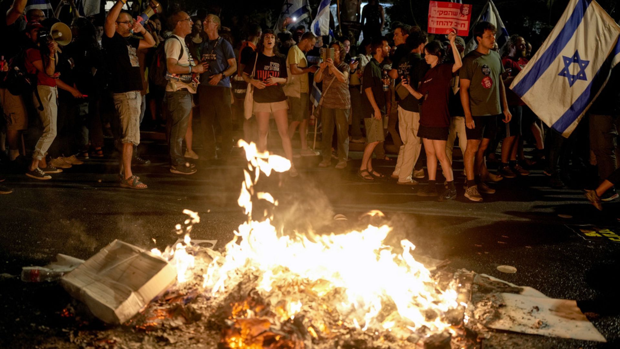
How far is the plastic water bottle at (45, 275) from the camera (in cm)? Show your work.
Opposite edges: (20, 274), (64, 274)
Actual size ≈ 35.8 cm
Apparent size = 64 − 20 = 44 px
Focal length ≈ 520 px
Depth = focal length × actual size ÷ apparent size = 520 × 35.8 ÷ 44 = 423.1 cm
